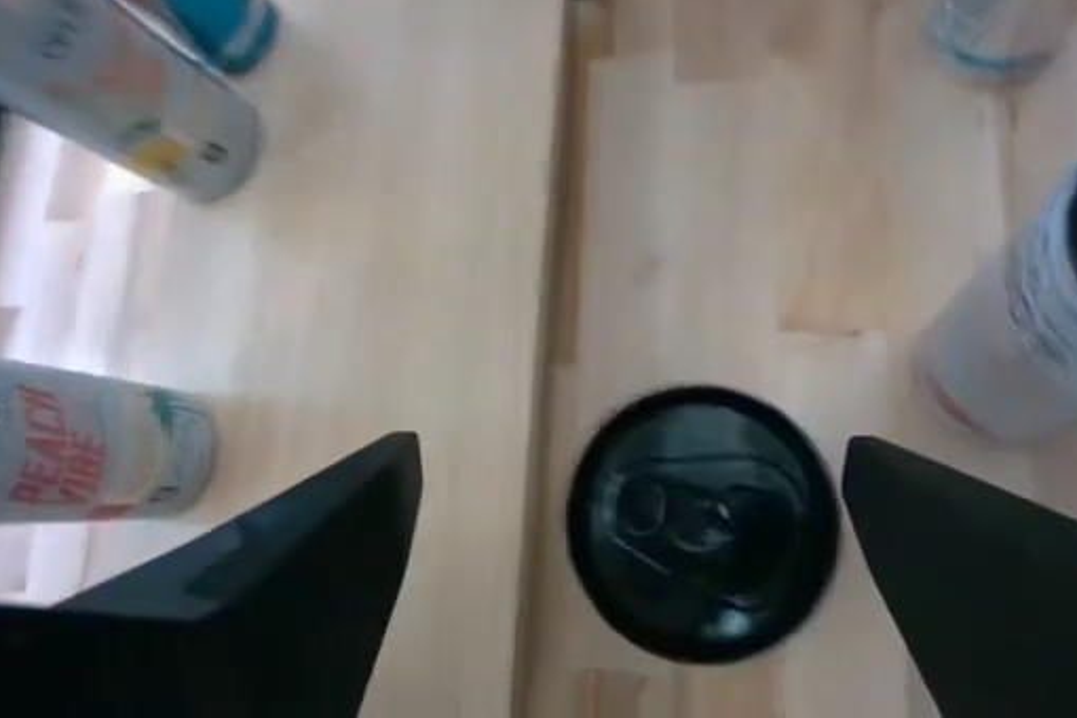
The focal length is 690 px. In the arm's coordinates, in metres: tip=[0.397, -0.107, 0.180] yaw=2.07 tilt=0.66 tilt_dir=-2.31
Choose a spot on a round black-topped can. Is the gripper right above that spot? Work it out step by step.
Round black-topped can: at (704, 522)
Going straight down, the gripper lands at: (662, 478)
Offset right in the image ≈ 0.009 m
Offset up in the image ≈ -0.009 m
Image right, in the arm's axes = (cos(yaw), sin(yaw)) = (cos(2.07), sin(2.07)) = (-0.479, 0.878)
Image up, in the arm's axes = (-sin(yaw), cos(yaw)) = (-0.878, -0.479)
Move = offset right × image right + offset up × image up = 0.009 × (-0.479, 0.878) + (-0.009) × (-0.878, -0.479) = (0.004, 0.012) m
New position = tip + move = (0.397, -0.107) + (0.004, 0.012) = (0.401, -0.095) m
Distance to move = √(0.004² + 0.012²) = 0.013 m
Lined up (within 0.02 m)? 0.013 < 0.02, so yes
